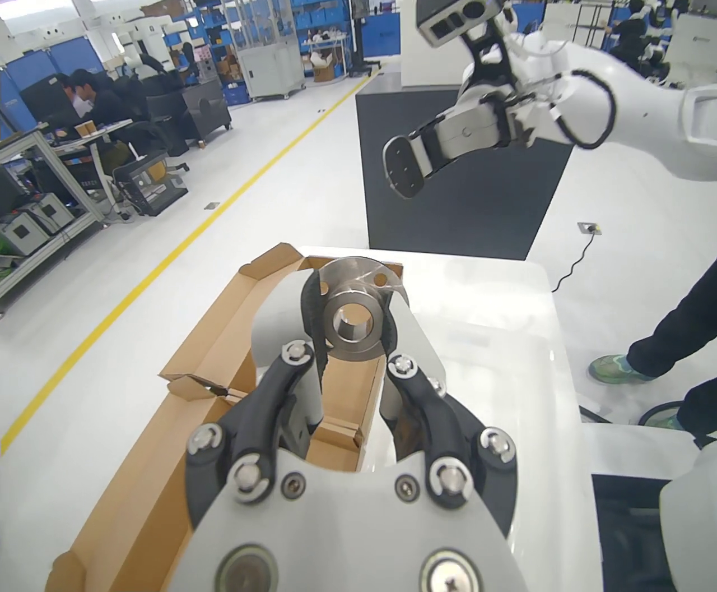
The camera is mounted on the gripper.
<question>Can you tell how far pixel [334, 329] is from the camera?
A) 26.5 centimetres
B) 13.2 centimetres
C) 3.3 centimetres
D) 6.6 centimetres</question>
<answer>B)</answer>
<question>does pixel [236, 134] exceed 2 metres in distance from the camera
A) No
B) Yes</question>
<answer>B)</answer>
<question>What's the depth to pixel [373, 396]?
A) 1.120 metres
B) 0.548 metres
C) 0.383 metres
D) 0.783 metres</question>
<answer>C)</answer>
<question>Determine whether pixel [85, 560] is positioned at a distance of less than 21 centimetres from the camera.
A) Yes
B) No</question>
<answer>B)</answer>
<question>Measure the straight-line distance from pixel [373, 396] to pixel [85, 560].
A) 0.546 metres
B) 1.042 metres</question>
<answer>A)</answer>
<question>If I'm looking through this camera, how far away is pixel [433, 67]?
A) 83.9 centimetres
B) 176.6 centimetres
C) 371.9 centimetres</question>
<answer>A)</answer>
